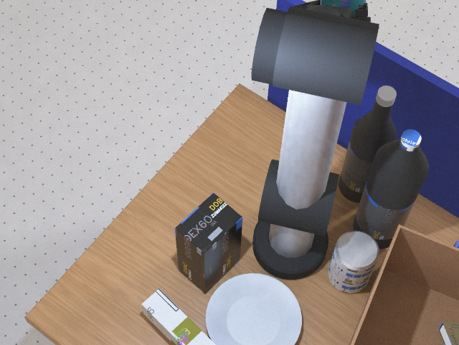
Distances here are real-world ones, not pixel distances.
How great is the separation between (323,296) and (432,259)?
0.206 metres

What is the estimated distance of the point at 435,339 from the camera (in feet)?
4.638

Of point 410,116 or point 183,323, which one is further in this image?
point 410,116

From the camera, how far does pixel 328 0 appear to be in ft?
4.376

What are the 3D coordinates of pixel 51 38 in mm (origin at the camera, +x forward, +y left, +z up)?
(2638, 574, 431)

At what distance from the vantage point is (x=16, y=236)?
89.95 inches

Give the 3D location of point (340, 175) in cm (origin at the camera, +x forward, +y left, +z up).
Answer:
(155.0, -21.0, -0.6)

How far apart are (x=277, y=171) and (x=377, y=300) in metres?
0.346

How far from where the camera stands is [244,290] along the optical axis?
1447 mm

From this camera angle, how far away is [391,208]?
1362 mm

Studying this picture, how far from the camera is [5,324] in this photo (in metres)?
2.157

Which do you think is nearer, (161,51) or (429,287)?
(429,287)

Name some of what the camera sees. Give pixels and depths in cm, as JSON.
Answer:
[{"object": "bottle", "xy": [391, 187], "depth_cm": 130.9}, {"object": "box", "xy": [209, 242], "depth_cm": 131.1}]

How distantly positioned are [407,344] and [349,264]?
0.183 meters

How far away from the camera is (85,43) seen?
263.0cm

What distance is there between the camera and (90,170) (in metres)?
2.395

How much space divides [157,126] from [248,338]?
46.36 inches

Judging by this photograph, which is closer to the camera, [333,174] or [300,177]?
[300,177]
